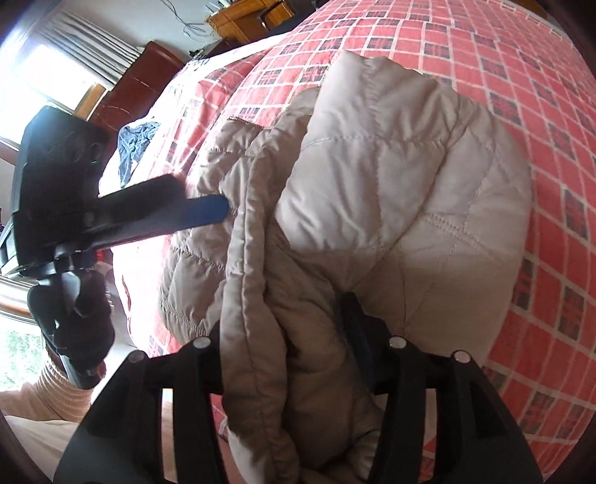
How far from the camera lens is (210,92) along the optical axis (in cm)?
41.1

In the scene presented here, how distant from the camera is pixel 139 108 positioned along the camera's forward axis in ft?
5.007

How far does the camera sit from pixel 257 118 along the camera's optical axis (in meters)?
0.340

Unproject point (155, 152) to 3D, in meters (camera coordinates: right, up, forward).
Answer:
(-0.377, 0.238, 0.474)

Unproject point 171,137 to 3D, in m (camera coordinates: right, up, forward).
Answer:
(-0.309, 0.254, 0.443)

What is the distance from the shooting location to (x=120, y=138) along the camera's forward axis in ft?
4.558

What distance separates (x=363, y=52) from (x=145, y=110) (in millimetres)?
2312

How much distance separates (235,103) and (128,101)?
2.140 meters

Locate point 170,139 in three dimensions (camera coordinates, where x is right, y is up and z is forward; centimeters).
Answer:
(-31.2, 25.2, 44.4)

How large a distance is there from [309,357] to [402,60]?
0.421m

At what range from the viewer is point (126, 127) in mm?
1413

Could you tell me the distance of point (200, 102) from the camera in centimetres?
41.5

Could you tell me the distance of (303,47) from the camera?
1.236 feet

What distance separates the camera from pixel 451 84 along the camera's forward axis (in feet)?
0.713

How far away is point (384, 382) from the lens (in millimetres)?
68
